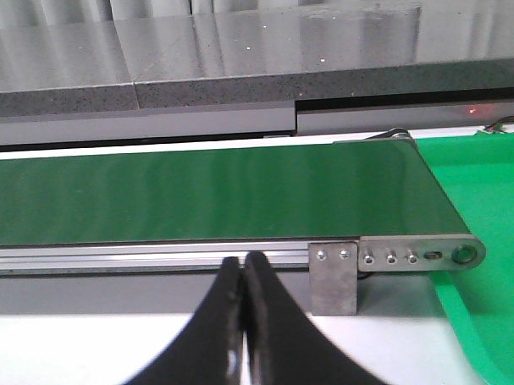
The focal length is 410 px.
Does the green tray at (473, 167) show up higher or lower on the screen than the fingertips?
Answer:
The green tray at (473, 167) is higher in the frame.
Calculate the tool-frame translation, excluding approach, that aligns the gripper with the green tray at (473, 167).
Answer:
Move the gripper 25.7 cm right and 8.6 cm down.
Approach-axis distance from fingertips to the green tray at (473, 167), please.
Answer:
Roughly 33.5 cm ahead of the tips.
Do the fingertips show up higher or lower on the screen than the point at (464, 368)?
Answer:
The fingertips are higher in the frame.
